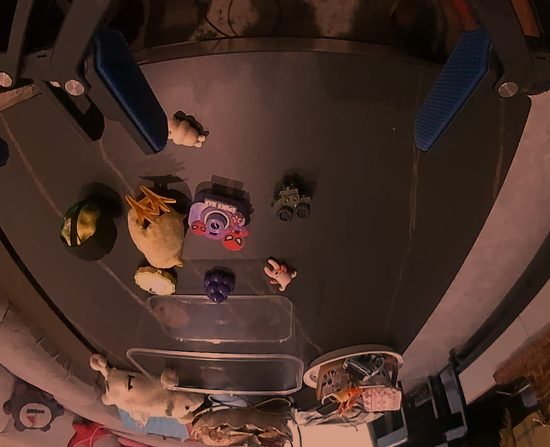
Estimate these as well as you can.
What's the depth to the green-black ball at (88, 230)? around 0.249 meters
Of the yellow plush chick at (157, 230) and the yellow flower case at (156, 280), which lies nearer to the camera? the yellow plush chick
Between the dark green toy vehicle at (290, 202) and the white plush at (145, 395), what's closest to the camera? the dark green toy vehicle
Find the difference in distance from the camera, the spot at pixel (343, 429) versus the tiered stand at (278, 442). around 1.641 meters
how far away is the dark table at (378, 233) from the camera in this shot around 0.319 meters
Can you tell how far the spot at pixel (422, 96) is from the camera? around 0.216 meters
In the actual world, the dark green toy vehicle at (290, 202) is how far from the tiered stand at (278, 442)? around 0.742 meters
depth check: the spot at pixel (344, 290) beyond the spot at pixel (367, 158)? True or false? true
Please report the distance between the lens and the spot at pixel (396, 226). around 0.312 meters
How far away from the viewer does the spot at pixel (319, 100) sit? around 0.225 meters
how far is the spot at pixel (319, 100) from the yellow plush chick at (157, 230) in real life around 0.182 meters
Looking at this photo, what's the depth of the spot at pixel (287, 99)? around 0.225 meters
